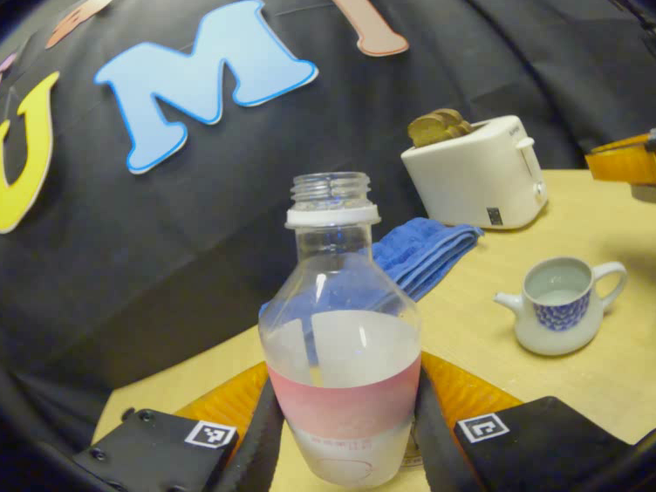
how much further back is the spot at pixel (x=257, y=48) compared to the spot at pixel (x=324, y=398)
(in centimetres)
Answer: ~28.7 cm.
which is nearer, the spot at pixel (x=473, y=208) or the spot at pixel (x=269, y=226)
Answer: The spot at pixel (x=473, y=208).
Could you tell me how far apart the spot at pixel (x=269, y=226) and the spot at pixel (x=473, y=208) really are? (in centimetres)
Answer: ~31.3 cm.
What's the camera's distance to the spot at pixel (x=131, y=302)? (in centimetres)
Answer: ~41.2 cm.
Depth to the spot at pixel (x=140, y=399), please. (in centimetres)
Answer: ~33.5 cm.
